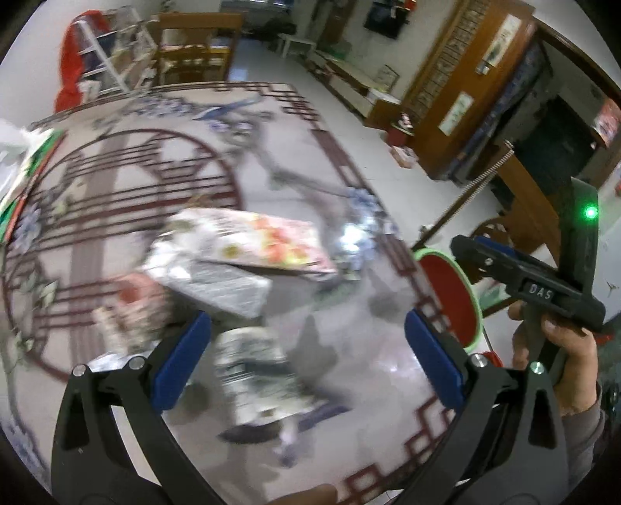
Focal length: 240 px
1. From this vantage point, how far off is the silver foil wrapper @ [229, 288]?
7.5 inches
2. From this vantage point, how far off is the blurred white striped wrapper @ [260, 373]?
6.8 inches
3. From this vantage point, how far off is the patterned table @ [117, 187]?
10.3 inches
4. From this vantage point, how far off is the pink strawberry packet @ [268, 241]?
8.4 inches
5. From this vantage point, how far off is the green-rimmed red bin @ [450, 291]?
20.7 inches
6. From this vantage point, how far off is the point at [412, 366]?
9.9 inches
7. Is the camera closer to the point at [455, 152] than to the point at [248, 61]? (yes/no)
Yes
